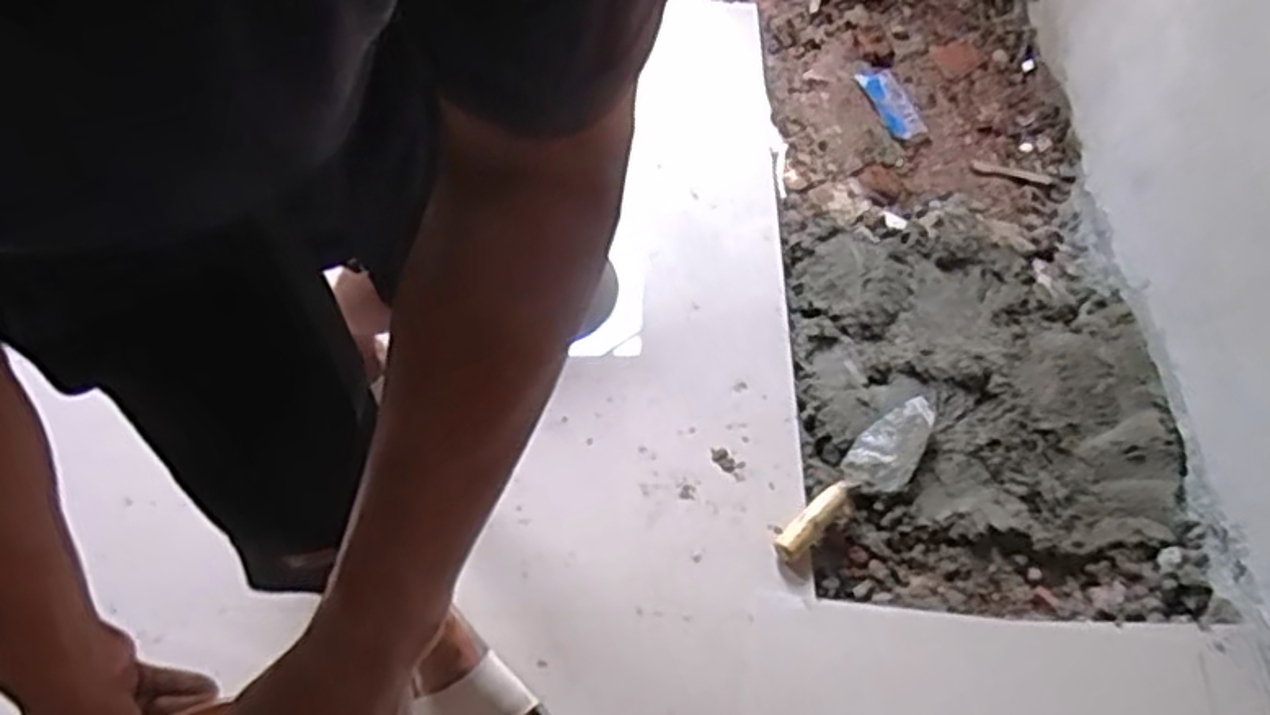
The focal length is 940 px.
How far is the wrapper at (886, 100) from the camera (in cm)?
167.3
